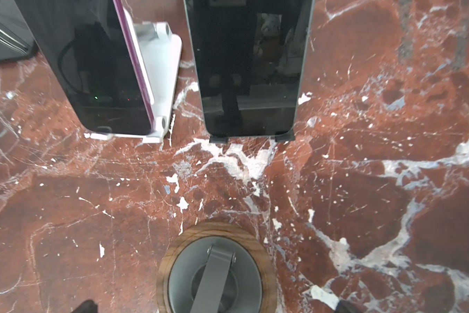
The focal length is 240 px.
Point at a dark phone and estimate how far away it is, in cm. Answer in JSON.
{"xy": [248, 7], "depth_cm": 13.1}
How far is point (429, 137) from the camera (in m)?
0.192
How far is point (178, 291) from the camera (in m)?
0.179
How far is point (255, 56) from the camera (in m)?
0.150
